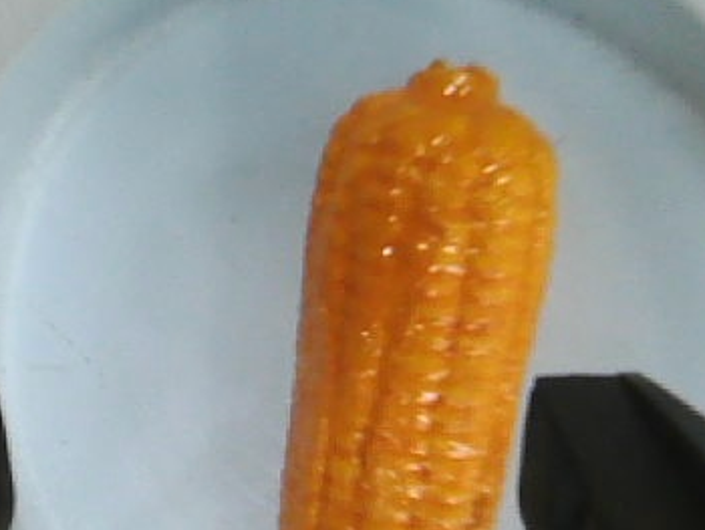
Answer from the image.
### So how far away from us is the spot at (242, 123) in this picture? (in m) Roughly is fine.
0.21m

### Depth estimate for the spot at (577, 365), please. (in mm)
206mm

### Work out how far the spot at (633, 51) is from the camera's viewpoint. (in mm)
196mm

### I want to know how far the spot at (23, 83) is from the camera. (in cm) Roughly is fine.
21cm

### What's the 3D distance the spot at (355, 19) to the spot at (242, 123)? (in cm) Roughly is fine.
3cm

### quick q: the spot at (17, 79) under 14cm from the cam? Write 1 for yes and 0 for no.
0

